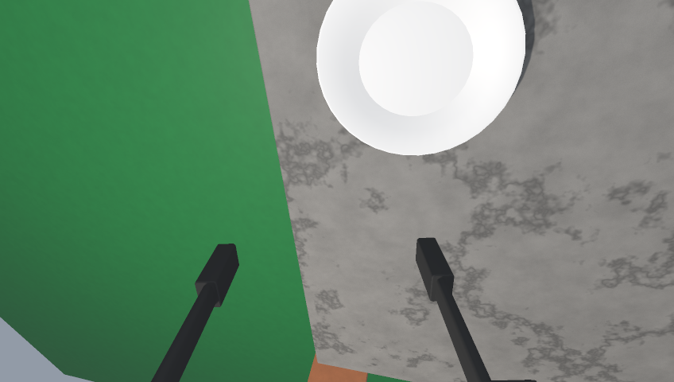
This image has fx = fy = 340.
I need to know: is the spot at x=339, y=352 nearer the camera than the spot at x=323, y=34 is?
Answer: no
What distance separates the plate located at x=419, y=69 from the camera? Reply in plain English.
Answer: Somewhere near 38.5 cm.
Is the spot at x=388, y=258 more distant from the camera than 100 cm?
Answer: no
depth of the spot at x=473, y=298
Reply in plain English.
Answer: I'd say 59.7 cm.
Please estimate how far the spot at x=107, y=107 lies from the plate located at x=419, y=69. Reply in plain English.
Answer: Around 183.6 cm, point to point.
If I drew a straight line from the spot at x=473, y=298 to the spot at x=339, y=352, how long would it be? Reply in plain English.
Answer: I'd say 38.0 cm.
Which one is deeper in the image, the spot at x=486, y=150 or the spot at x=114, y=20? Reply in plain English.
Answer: The spot at x=114, y=20 is the farther one.
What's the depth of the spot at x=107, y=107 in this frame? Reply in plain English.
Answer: 170.0 cm from the camera.
